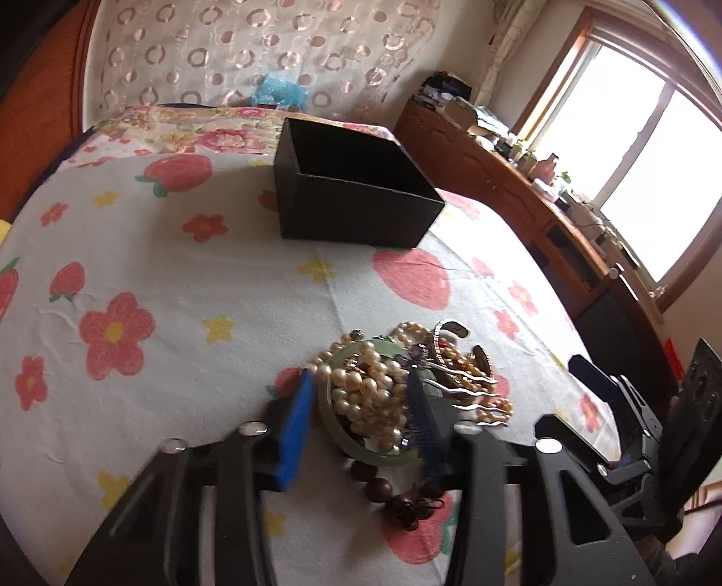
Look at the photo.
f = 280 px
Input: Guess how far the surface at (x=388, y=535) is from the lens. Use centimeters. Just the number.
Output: 10.6
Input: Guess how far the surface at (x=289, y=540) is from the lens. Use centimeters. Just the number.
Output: 9.1
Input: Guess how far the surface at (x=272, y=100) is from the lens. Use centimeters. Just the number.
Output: 139.4
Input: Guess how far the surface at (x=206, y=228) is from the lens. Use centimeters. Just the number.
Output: 17.8
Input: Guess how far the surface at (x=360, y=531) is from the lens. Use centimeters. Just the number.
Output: 10.4
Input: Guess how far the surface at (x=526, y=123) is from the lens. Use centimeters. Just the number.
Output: 134.6
